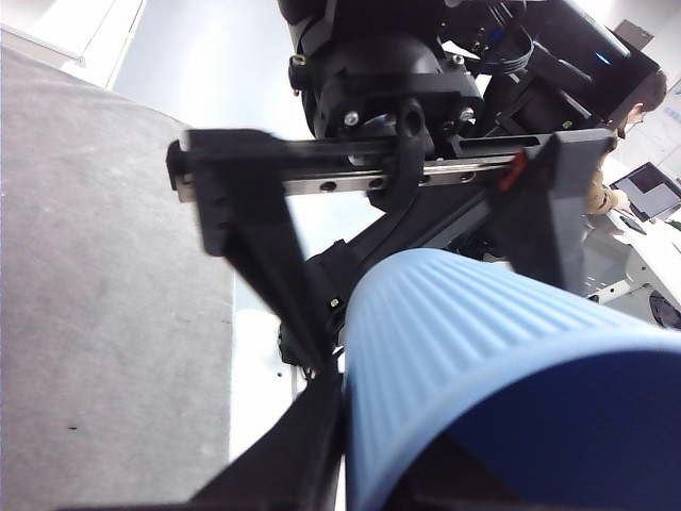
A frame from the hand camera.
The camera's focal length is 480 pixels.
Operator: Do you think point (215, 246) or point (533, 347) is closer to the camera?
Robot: point (533, 347)
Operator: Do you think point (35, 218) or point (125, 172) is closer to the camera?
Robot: point (35, 218)
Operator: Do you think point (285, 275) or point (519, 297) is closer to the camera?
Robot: point (519, 297)
